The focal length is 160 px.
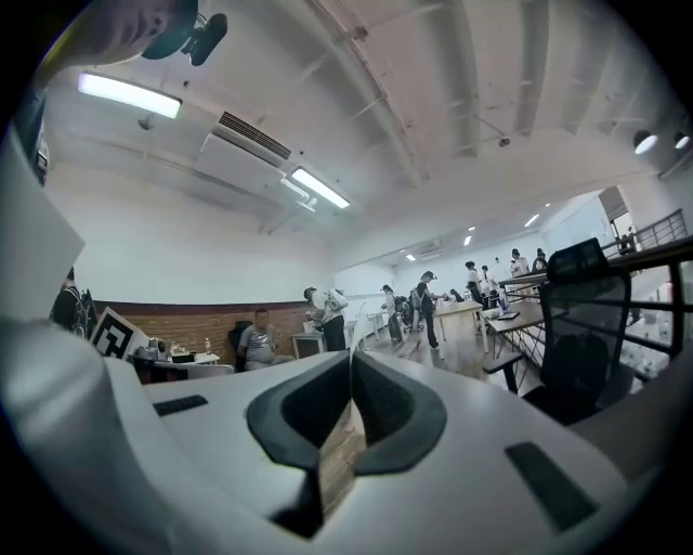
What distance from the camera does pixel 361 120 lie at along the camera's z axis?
176.2 centimetres

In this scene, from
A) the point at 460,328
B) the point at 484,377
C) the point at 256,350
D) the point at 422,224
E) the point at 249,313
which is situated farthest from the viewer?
the point at 460,328

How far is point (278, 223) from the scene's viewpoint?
2.710m

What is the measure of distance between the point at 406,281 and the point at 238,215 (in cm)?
571.5

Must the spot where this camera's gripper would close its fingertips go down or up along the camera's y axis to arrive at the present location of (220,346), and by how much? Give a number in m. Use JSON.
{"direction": "down", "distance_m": 1.020}

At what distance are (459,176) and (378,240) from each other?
221.2 cm

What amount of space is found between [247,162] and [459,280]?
6166 mm

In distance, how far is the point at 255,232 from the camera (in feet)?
8.902

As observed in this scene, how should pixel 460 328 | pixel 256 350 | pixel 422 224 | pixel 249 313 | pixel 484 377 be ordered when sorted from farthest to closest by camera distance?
pixel 460 328, pixel 422 224, pixel 249 313, pixel 256 350, pixel 484 377

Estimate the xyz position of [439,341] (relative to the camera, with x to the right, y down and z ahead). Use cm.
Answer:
(182.1, 147.8, 305.3)

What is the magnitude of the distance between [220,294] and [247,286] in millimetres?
461

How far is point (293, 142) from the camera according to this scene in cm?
186.3

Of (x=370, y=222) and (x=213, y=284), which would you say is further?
(x=370, y=222)

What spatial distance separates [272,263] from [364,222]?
7.461 feet

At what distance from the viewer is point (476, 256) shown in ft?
15.393

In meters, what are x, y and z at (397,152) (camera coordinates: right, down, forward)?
(0.756, -1.997, 2.319)

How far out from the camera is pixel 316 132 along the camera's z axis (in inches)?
71.49

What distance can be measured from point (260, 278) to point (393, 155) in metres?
3.150

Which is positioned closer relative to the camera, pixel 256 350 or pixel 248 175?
pixel 248 175

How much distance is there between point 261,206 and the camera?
2675 millimetres

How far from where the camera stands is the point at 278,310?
2876 mm

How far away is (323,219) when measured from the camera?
11.961ft

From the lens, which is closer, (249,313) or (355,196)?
(249,313)

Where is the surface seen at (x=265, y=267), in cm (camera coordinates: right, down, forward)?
(-158.2, -8.6, 276.8)

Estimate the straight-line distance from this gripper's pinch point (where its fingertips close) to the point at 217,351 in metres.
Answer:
2.773

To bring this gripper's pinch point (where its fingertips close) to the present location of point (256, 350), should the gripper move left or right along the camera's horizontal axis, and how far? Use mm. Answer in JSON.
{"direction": "left", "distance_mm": 1255}

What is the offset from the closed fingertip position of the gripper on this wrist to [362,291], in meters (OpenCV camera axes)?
(0.325, 0.579, 5.233)
